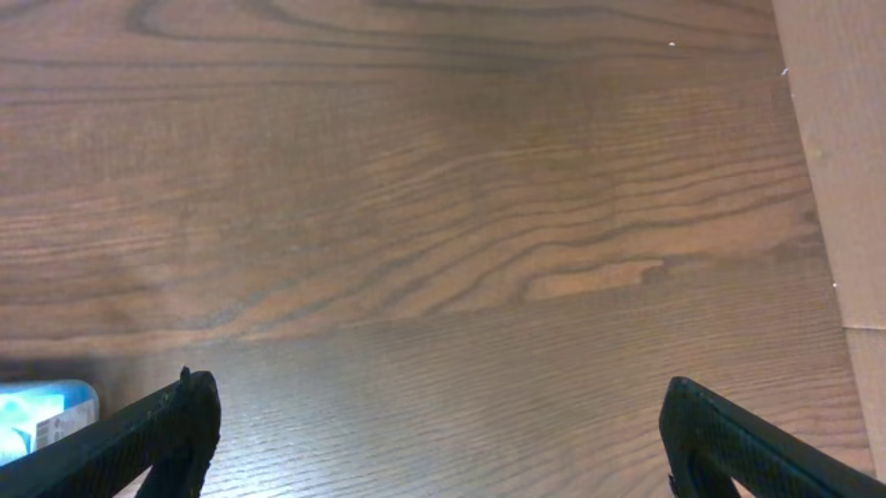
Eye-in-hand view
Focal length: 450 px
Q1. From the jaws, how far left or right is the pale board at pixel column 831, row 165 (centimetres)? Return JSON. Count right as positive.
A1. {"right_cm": 33.1}

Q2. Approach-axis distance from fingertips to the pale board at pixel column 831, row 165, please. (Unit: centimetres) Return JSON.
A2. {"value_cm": 30.3}

